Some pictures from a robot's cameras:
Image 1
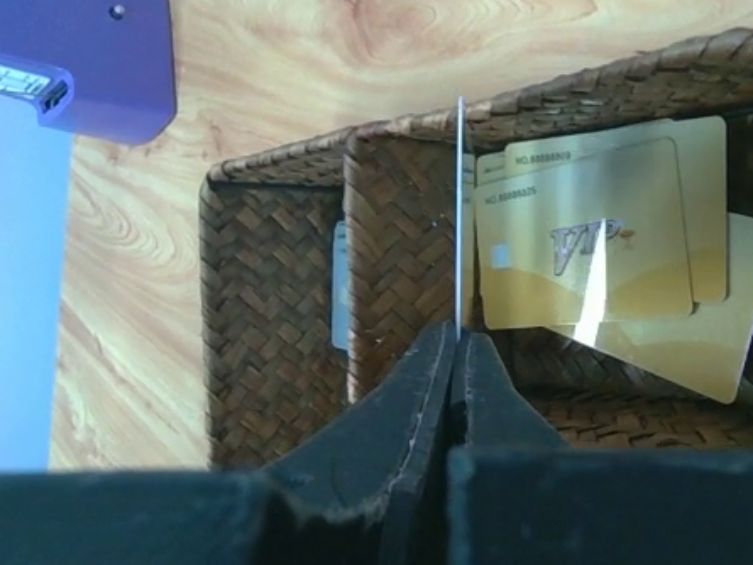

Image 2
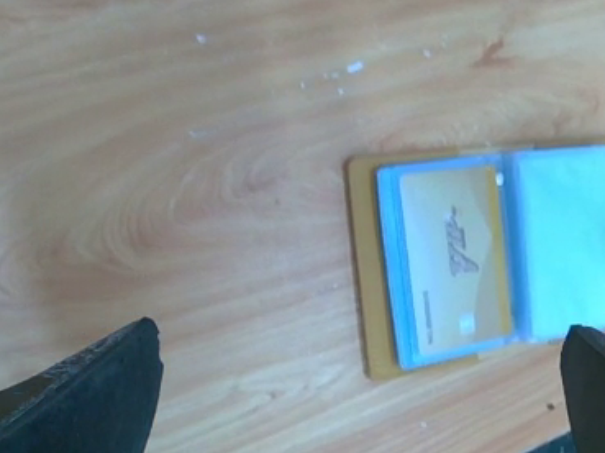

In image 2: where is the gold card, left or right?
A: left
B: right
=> B: right
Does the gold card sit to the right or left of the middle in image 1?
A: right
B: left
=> A: right
